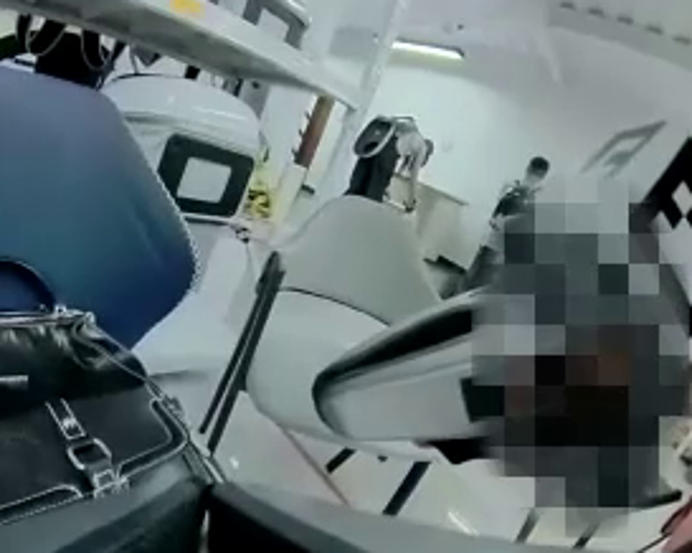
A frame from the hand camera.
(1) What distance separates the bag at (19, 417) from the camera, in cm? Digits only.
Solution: 18.4
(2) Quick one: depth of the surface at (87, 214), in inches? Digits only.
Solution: 13.9
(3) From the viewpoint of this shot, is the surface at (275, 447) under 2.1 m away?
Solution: yep
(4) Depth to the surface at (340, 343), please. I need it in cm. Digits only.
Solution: 80.7
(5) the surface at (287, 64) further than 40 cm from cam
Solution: yep
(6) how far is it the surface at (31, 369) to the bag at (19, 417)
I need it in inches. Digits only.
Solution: 5.0
